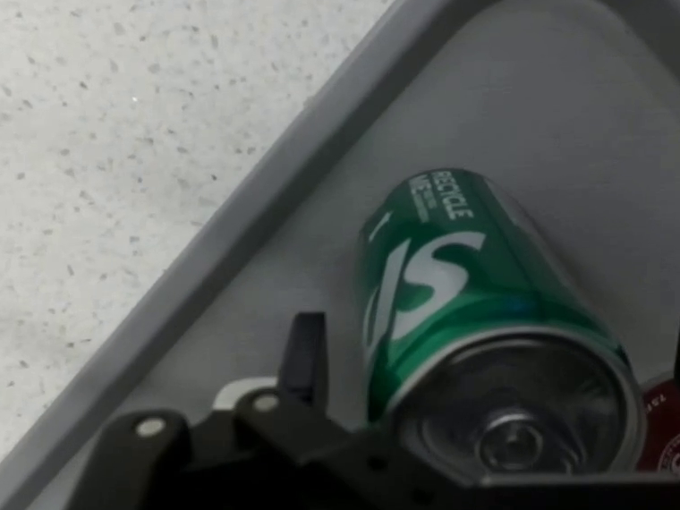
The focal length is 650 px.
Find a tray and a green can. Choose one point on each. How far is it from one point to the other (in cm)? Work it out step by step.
Tray: at (563, 69), depth ≈ 20.4 cm
Green can: at (503, 391), depth ≈ 13.1 cm
Difference across the image ≈ 9.2 cm
Depth difference = 20.4 - 13.1 = 7.3 cm
Distance = sqrt(difference across the image^2 + depth difference^2) = sqrt(9.2^2 + 7.3^2) = 11.7 cm
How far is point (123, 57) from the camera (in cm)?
20.0
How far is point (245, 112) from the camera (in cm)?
20.8
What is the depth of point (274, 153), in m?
0.195
